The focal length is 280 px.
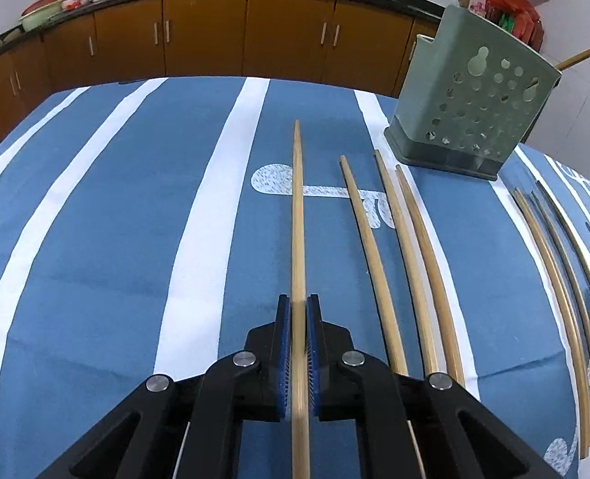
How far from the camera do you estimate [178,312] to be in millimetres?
122

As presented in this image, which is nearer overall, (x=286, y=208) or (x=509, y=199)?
(x=286, y=208)

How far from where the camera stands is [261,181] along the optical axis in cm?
18.4

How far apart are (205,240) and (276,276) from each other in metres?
0.044

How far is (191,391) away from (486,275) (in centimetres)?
18.5

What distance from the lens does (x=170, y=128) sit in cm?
21.5

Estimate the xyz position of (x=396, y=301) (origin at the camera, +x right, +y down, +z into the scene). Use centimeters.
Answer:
(5.4, 3.3, 14.1)

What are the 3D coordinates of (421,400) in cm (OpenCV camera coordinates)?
(3.3, 4.3, 6.1)

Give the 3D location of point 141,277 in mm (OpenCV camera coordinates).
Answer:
(-80, 20, 130)

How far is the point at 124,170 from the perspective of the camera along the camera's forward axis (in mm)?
177

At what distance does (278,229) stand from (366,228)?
2.05 inches

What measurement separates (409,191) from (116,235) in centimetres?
20.0

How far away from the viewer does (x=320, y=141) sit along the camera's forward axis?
0.225 meters

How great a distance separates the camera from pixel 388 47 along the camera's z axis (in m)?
1.048

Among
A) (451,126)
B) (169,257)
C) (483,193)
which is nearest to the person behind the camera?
(169,257)

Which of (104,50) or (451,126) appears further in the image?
(104,50)

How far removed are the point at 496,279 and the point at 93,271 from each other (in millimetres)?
253

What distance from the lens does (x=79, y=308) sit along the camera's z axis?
11.1 cm

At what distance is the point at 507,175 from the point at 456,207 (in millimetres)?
142

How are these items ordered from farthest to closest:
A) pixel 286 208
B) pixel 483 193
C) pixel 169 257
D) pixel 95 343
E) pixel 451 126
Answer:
pixel 483 193 → pixel 451 126 → pixel 286 208 → pixel 169 257 → pixel 95 343

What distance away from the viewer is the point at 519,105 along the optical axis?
0.166 metres

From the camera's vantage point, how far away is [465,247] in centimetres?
17.3

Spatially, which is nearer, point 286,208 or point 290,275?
point 290,275
